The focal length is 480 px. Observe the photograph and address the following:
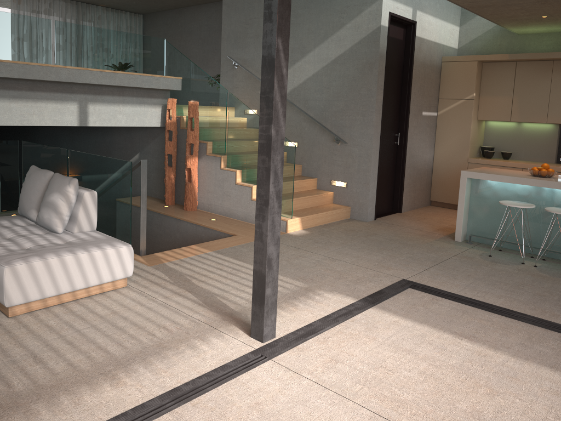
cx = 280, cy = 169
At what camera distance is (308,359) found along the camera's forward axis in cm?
307

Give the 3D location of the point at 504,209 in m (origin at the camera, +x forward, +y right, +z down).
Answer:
(5.88, 2.72, 0.48)

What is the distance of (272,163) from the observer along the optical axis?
3083mm

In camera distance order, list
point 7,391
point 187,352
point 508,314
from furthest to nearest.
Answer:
point 508,314 → point 187,352 → point 7,391

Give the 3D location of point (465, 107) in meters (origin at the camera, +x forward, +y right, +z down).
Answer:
(7.99, 3.05, -1.03)

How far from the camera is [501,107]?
25.7ft

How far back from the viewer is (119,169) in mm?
4877

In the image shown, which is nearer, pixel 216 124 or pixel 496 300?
pixel 496 300

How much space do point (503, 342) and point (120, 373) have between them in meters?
2.59

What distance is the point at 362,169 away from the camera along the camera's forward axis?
6.99 m

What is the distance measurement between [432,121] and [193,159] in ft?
13.4

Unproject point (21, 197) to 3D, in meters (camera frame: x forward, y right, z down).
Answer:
(4.68, -2.50, 0.26)

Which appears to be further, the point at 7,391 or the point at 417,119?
the point at 417,119

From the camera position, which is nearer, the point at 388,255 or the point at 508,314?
the point at 508,314

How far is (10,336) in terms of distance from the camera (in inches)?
124

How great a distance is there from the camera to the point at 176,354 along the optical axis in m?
3.02

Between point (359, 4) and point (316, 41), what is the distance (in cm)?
88

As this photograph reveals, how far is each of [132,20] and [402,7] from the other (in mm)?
10259

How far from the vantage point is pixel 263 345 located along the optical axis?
10.5ft

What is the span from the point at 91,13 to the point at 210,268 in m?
11.6

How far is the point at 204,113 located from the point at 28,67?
7.87 ft

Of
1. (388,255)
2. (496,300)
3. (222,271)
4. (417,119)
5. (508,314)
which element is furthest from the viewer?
(417,119)

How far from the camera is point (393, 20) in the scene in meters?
7.11
